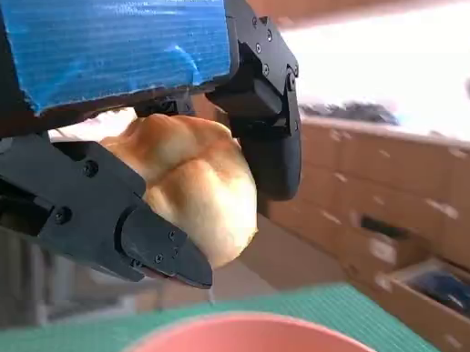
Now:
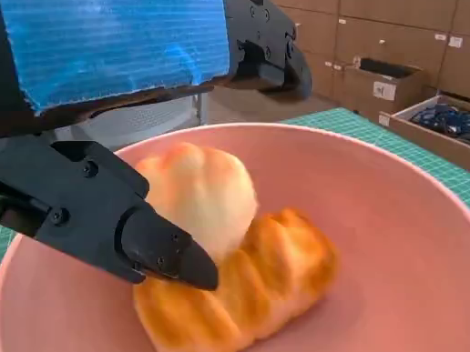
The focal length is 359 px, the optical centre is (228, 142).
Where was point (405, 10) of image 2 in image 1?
[401, 176]
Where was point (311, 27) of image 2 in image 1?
[313, 180]
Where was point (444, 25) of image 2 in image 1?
[439, 196]
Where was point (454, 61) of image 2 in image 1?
[452, 230]
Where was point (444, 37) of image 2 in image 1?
[440, 207]
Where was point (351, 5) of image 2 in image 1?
[350, 165]
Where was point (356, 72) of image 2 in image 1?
[355, 229]
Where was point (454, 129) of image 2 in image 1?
[458, 303]
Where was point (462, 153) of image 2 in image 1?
out of view
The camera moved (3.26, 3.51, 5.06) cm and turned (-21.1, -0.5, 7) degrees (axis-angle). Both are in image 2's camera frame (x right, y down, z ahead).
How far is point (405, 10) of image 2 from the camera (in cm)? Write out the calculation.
Match in image 1: (401, 176)
Lens distortion: small
Without the rotation = (401, 176) rotated by (21.1, 0.5, -7) degrees = (407, 18)
Shift in y = 18 - 10 = 8 px, too small to triangulate
Depth ≈ 181.3 cm
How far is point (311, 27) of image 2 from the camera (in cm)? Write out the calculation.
Match in image 1: (313, 180)
Lens distortion: small
Without the rotation = (313, 180) rotated by (21.1, 0.5, -7) degrees = (315, 34)
Shift in y = 34 - 27 = 7 px, too small to triangulate
Depth ≈ 232.7 cm
